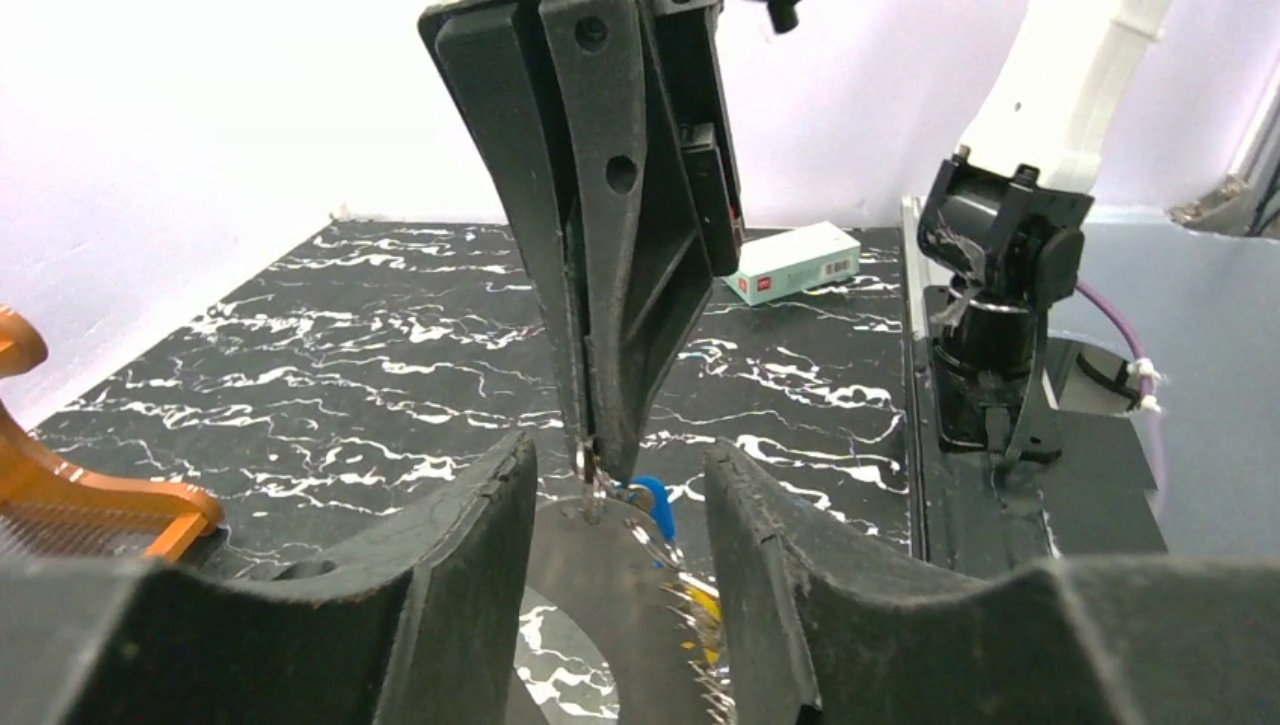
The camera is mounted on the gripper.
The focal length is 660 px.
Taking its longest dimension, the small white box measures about 12.4cm.
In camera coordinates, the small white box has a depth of 58.1cm.
